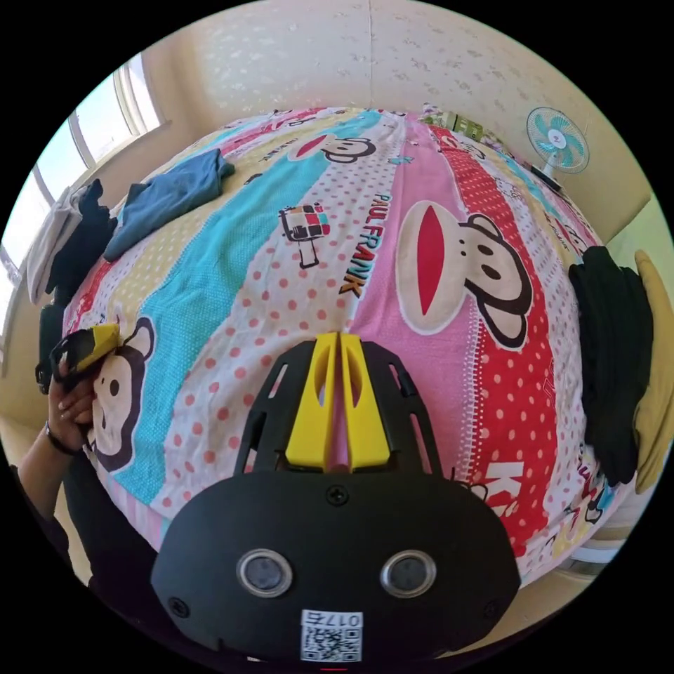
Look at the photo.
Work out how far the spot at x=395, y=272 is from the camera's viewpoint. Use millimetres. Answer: About 163 mm from the camera.
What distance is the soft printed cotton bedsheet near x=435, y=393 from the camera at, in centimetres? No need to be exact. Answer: Around 12 cm.
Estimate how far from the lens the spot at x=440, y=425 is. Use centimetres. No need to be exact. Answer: Roughly 11 cm.
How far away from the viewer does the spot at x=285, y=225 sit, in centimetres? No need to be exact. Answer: Depth: 18 cm.
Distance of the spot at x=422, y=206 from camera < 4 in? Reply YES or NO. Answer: NO
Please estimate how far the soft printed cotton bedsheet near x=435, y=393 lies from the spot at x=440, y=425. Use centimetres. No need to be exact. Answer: Around 2 cm, point to point.
